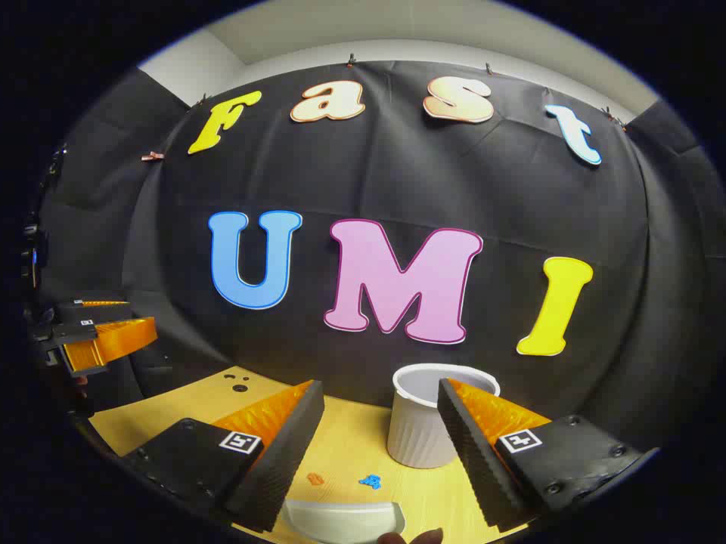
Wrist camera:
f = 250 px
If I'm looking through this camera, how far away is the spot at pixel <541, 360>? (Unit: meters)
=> 0.485 meters.
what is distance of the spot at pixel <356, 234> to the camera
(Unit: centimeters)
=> 55.8 centimeters.
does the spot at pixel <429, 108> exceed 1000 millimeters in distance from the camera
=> No.
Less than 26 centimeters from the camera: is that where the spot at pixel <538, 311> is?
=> No.
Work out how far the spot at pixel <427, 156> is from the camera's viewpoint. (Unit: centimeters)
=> 50.4 centimeters.
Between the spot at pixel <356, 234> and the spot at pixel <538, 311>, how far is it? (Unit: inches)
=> 19.8 inches.
